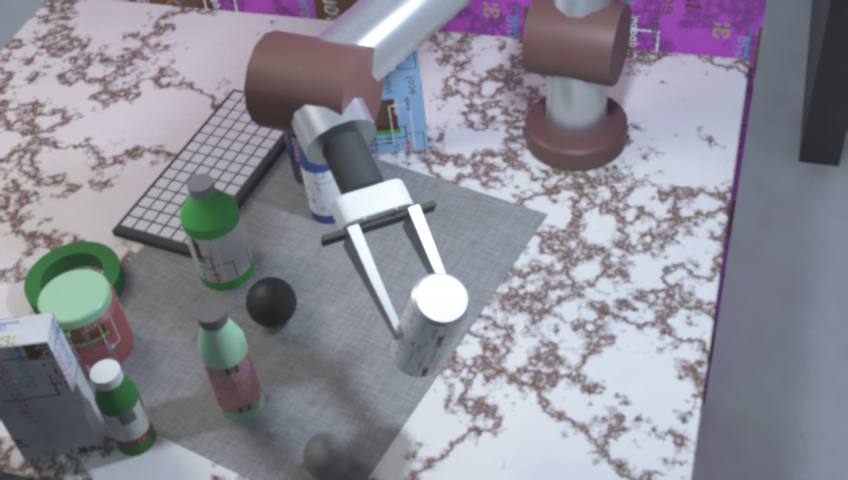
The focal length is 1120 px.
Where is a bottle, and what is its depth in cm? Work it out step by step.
Position in the image: (228, 363)
Endpoints: (205, 368), (249, 353)
Span in pixels = √((249 − 205)² + (368 − 353)²) = 46 px
Actual span ≈ 4.6 cm
Distance = focal length × actual span / span in pixels = 1120 × 4.6 / 46 = 112.0 cm
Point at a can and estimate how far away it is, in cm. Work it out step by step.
Position in the image: (430, 324)
Endpoints: (404, 312), (454, 337)
Span in pixels = √((454 − 404)² + (337 − 312)²) = 56 px
Actual span ≈ 5.0 cm
Distance = focal length × actual span / span in pixels = 1120 × 5.0 / 56 = 100.0 cm
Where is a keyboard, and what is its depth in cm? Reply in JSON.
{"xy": [211, 153], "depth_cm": 150.1}
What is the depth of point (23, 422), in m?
1.154
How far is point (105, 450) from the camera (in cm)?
119.9
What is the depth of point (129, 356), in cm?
128.7
